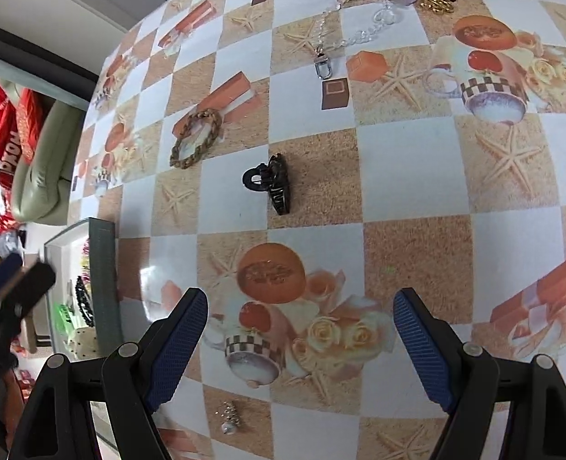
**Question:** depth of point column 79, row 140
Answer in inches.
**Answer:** 34.3 in

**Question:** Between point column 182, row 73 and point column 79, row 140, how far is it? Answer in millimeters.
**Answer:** 949 mm

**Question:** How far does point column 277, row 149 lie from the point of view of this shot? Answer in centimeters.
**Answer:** 19.8 cm

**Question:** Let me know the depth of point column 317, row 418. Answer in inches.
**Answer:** 6.4 in

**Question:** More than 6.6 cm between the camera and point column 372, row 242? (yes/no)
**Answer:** yes

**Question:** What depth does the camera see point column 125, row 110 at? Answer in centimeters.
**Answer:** 31.6 cm

